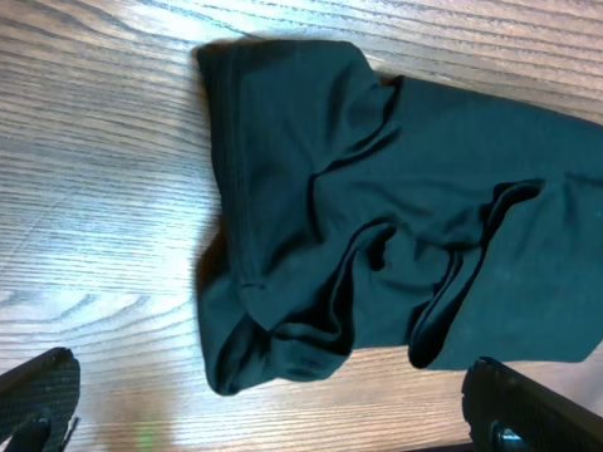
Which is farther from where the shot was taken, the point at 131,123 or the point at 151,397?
the point at 151,397

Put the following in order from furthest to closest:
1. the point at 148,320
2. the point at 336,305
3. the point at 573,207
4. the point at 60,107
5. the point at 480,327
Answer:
the point at 480,327 > the point at 573,207 > the point at 336,305 > the point at 148,320 > the point at 60,107

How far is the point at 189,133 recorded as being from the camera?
20.7cm

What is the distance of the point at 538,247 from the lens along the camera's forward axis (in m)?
0.331

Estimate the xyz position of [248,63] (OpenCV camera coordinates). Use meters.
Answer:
(-0.026, -0.078, 0.194)

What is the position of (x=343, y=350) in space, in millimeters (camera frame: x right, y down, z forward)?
(31, 93, 307)

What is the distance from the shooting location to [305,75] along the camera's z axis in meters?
0.205

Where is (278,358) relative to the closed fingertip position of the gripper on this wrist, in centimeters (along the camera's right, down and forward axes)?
(-0.9, 5.9, 19.2)

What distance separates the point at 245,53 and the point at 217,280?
133mm

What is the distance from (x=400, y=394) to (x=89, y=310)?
29.0 centimetres

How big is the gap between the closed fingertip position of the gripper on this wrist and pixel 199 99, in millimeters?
150

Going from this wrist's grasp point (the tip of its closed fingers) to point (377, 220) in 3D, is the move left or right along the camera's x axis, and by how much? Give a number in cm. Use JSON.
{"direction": "right", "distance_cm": 5.6}

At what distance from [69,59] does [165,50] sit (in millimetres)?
42

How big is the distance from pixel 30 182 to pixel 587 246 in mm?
396

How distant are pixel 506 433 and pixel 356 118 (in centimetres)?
17.5

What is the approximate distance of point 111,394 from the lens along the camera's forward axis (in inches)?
10.98

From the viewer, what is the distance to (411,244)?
0.288 metres

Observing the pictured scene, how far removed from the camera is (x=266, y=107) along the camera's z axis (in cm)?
20.6

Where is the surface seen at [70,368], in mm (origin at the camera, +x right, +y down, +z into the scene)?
(-53, 33, 89)

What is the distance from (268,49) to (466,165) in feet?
0.484

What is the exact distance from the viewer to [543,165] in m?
0.288

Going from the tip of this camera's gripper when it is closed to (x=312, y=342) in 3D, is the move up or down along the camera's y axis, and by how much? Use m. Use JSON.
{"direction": "down", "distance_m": 0.050}

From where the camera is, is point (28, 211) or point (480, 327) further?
point (480, 327)

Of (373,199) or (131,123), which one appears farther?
(373,199)

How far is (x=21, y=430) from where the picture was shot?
7.3 cm

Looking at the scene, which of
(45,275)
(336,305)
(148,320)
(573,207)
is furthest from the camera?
(573,207)

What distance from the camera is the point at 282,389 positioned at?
1.095 ft
